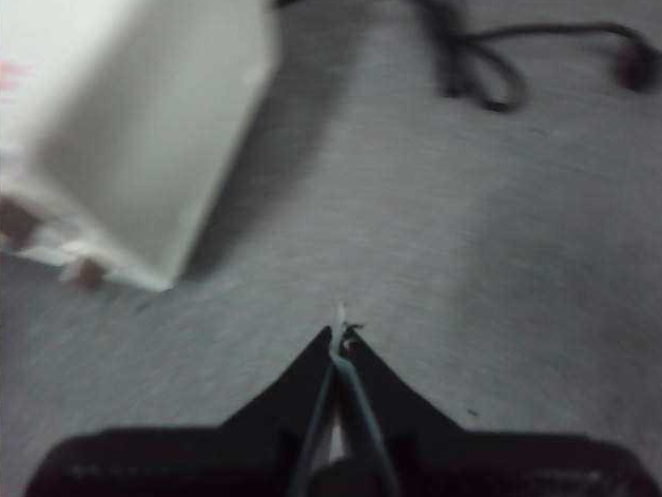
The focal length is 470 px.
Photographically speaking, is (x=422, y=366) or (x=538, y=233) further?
(x=538, y=233)

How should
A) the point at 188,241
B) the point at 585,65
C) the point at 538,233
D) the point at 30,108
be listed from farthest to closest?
the point at 585,65 > the point at 538,233 > the point at 188,241 > the point at 30,108

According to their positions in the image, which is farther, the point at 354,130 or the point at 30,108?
the point at 354,130

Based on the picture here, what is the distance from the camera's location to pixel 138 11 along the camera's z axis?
191 millimetres

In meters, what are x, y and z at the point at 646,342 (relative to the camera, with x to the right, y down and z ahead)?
(0.229, 0.068, 0.342)

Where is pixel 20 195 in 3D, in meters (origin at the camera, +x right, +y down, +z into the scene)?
(-0.126, -0.021, 0.196)

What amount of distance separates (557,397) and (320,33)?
1.179ft

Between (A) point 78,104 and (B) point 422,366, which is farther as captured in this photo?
(B) point 422,366

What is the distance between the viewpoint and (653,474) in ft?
1.02

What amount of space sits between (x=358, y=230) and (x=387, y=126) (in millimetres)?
100

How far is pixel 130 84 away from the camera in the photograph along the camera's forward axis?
202 millimetres

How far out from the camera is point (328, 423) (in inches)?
4.37

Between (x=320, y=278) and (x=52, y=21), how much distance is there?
0.23m

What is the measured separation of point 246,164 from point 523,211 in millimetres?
226

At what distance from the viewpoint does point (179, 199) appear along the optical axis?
0.937 ft

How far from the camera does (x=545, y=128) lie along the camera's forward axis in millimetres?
405

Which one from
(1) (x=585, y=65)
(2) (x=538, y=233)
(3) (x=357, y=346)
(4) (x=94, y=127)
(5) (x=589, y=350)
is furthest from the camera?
(1) (x=585, y=65)

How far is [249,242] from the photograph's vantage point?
364 millimetres

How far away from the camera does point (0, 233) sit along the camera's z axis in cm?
20.3

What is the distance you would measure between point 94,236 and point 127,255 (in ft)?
0.09

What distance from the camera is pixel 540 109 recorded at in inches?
16.22

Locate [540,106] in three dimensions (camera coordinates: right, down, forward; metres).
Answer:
(0.183, -0.124, 0.413)

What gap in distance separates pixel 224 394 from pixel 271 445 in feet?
0.95
